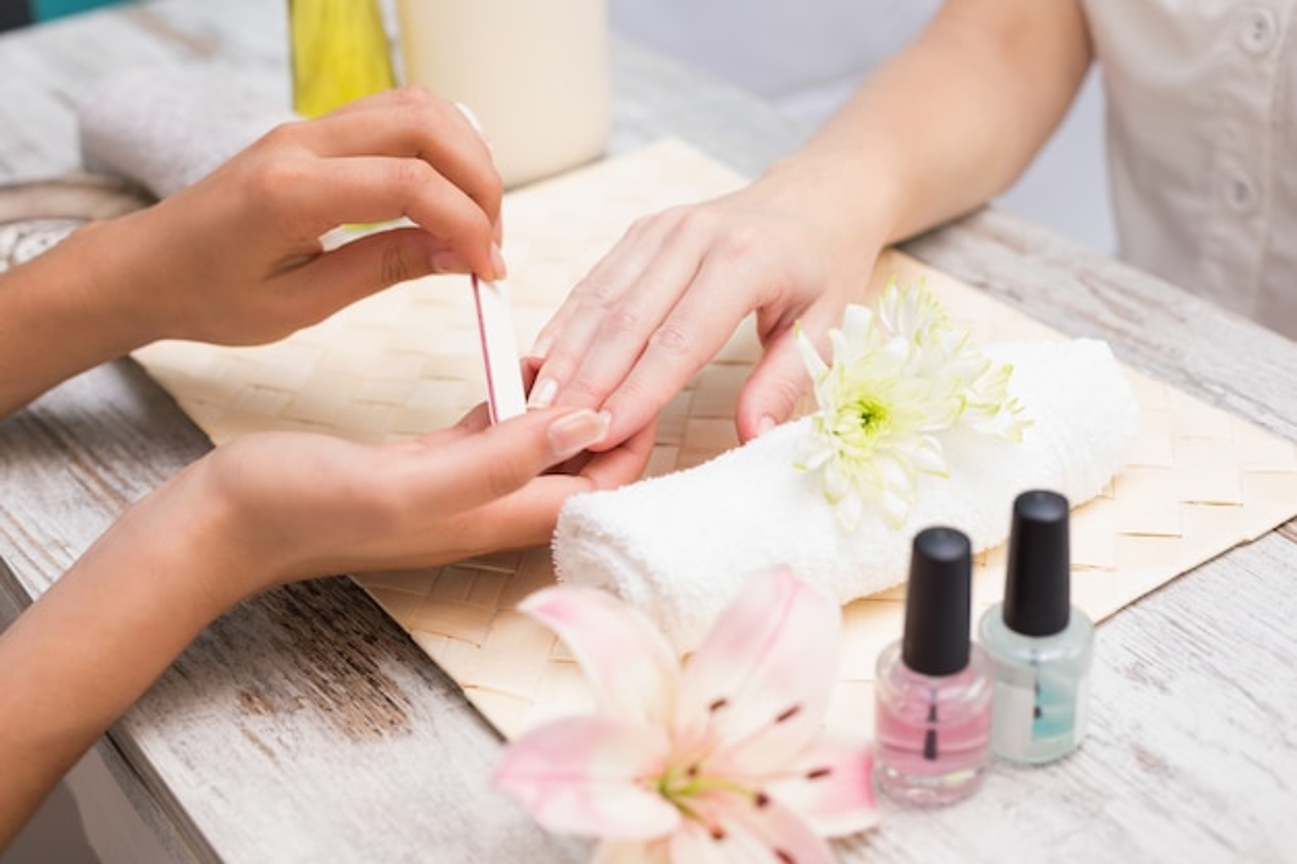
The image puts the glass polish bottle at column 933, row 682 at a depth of 0.67 m.
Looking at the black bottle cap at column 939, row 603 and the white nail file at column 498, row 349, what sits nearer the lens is the black bottle cap.
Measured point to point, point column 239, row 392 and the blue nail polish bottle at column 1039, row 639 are 0.37 m apart.
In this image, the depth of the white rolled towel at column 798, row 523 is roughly 0.74 m.
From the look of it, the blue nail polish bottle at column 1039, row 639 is 0.68 m from the camera.
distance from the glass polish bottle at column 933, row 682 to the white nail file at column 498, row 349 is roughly 0.21 m
